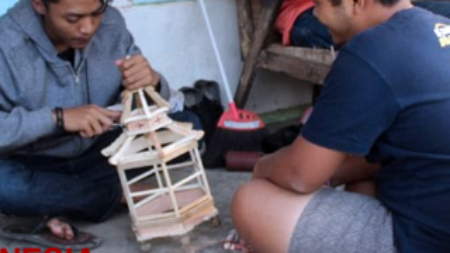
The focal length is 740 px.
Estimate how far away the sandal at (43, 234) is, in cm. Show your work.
Endpoints: (0, 233), (99, 238)
Real span ≈ 33.1 cm
Span in pixels = sqrt((99 - 0)^2 + (238 - 233)^2) = 99 px
Distance = focal length * real span / span in pixels = 740 * 33.1 / 99 = 247.4 cm
